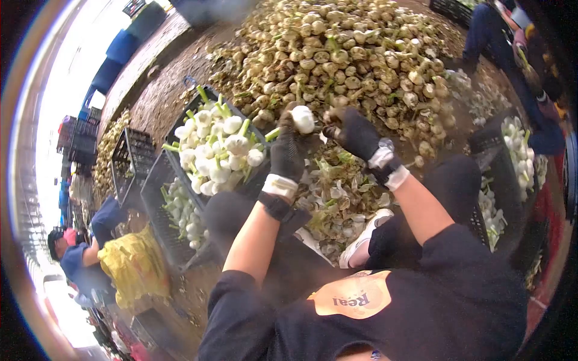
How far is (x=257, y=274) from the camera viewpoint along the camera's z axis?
0.31m

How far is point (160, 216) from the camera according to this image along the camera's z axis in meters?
0.88

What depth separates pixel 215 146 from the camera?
1.733ft

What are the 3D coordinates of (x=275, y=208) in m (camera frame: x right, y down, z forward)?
(-0.027, 0.056, 0.316)

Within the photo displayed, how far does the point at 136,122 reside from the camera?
45.82 inches

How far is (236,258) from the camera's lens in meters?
0.30

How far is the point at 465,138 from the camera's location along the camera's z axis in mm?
546

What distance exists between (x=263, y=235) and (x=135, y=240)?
3.074 feet

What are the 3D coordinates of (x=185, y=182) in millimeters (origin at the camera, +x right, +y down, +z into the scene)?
(-376, 21, 578)

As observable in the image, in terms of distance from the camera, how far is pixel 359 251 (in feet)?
1.74

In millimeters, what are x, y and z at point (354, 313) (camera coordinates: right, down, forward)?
(87, 188, 192)

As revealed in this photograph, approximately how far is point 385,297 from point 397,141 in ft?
2.03

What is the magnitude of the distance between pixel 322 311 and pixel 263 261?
0.495ft

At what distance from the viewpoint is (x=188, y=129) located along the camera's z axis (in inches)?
23.67

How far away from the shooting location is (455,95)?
544mm
